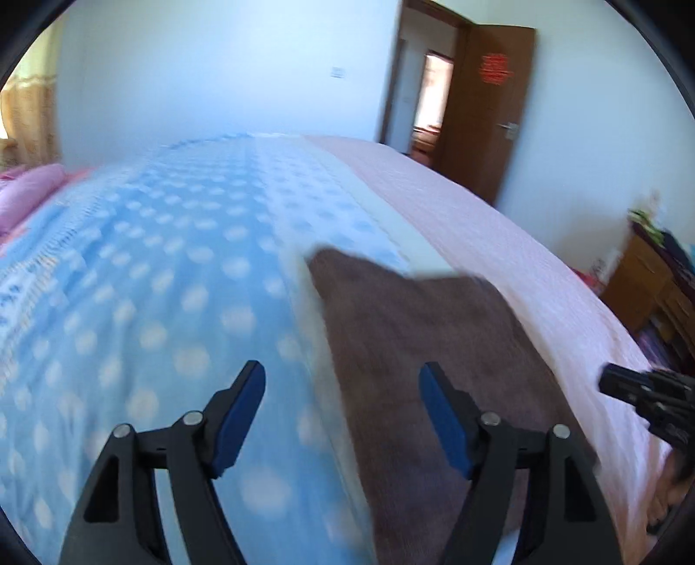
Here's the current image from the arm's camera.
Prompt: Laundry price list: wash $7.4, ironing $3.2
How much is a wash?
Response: $7.4

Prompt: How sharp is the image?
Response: It's rather blurry, especially across the bed.

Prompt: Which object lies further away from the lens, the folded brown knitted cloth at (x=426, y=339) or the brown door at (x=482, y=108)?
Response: the brown door

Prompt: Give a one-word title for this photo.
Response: Bedroom

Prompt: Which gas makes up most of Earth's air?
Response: Nitrogen

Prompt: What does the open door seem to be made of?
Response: Dark brown wood

